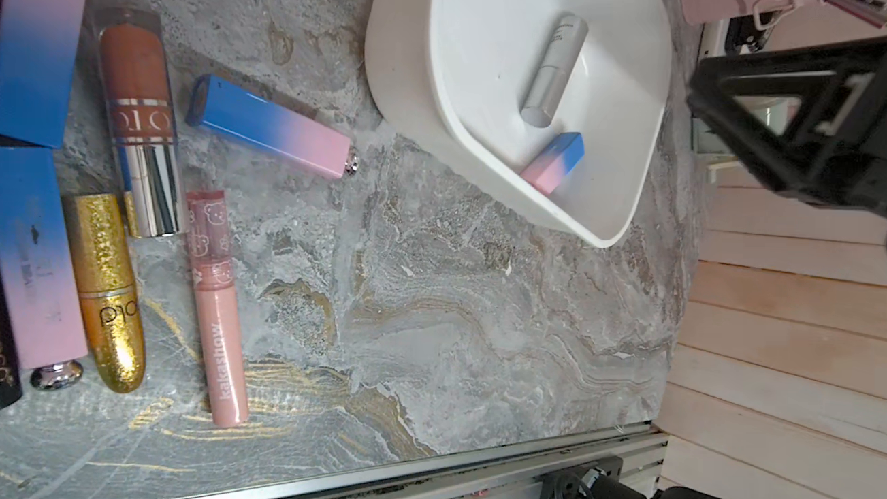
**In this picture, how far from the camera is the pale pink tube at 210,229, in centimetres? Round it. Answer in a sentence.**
The distance from the camera to the pale pink tube at 210,229 is 19 centimetres.

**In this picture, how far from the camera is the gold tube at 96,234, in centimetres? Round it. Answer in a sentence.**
The distance from the camera to the gold tube at 96,234 is 16 centimetres.

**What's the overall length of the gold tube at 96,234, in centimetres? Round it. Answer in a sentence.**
The overall length of the gold tube at 96,234 works out to 7 centimetres.

